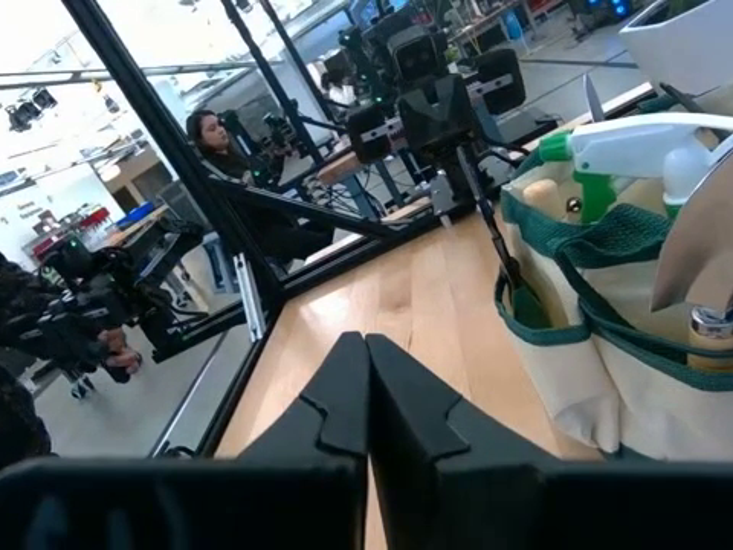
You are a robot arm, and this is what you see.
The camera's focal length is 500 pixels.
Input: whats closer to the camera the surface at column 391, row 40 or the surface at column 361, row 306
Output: The surface at column 391, row 40 sits closer.
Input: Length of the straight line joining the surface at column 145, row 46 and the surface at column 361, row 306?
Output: They're about 4.98 metres apart.
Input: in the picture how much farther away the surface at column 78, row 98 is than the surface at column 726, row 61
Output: 3.97 metres behind.
